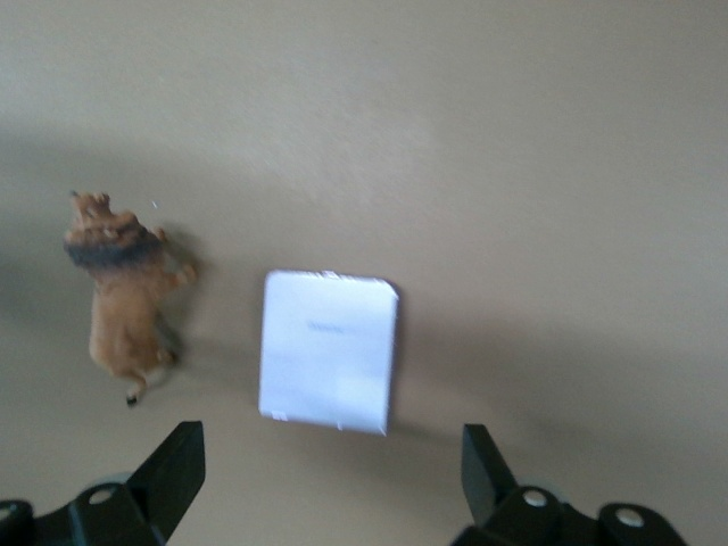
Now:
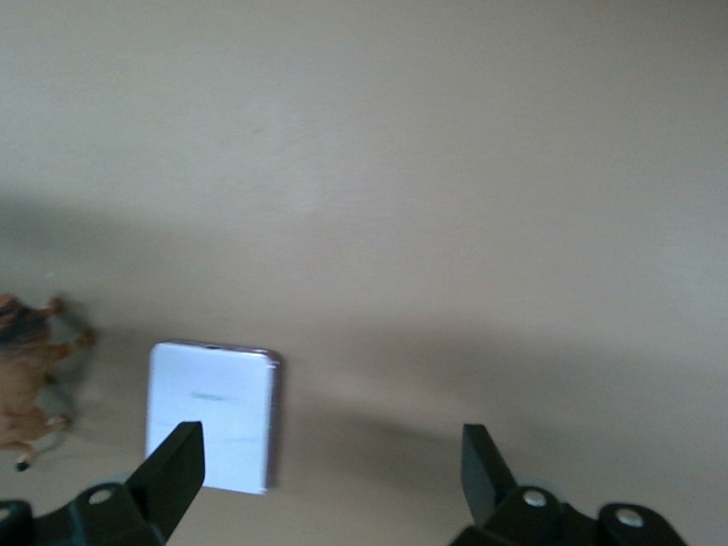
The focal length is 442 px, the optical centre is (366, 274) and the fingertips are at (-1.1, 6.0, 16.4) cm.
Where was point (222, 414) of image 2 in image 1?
[341, 347]
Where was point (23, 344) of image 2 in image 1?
[144, 265]
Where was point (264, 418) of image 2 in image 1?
[387, 351]
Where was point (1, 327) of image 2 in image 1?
[126, 244]
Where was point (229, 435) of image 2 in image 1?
[349, 370]
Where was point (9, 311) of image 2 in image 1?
[133, 228]
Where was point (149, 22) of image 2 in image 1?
out of view
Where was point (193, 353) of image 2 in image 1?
[310, 282]
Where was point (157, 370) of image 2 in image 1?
[271, 300]
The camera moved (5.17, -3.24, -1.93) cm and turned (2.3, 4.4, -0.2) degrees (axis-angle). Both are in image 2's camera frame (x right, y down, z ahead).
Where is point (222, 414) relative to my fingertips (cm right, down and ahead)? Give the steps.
In image 1: (341, 347)
Lens distortion: small
Corrected for the turn = (341, 347) rotated by (-2.3, -4.4, 0.2) degrees = (306, 366)
Parallax in x = 306 − 222 = 84 px
Pixels from centre = 306 − 366 = -60 px
Depth = (focal length × move right − pixels from centre × move ahead) ÷ parallax = (442 × 5.17 − (-60) × (-1.93)) ÷ 84 = (2285.14 − 115.8) ÷ 84 = 2169.34 ÷ 84 = 25.8 cm
Right of the camera = (x − centre x) × depth ÷ focal length = (222 − 366) × 25.8 ÷ 442 = -8.4 cm
Down from the camera = (y − centre y) × depth ÷ focal length = (414 − 274) × 25.8 ÷ 442 = 8.2 cm
From the fingertips = (right, down, depth) − fingertips = (-8.4, 8.2, 25.8) − (-1.1, 6.0, 16.4) = (-7.3, 2.2, 9.4) cm
Between the fingers? no
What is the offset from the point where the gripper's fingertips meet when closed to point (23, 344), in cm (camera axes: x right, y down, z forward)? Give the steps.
In image 1: (144, 265)
Lens distortion: small
Corrected for the turn = (144, 265) rotated by (-2.3, -4.4, 0.2) degrees = (100, 282)
Parallax in x = 100 − 23 = 77 px
Pixels from centre = 100 − 366 = -266 px
Depth = (focal length × move right − pixels from centre × move ahead) ÷ parallax = (442 × 5.17 − (-266) × (-1.93)) ÷ 77 = (2285.14 − 513.38) ÷ 77 = 1771.76 ÷ 77 = 23.0 cm
Right of the camera ≈ -18.1 cm
Down from the camera ≈ 3.7 cm
From the fingertips = (right, down, depth) − fingertips = (-18.1, 3.7, 23.0) − (-1.1, 6.0, 16.4) = (-17.0, -2.3, 6.6) cm
Between the fingers? no
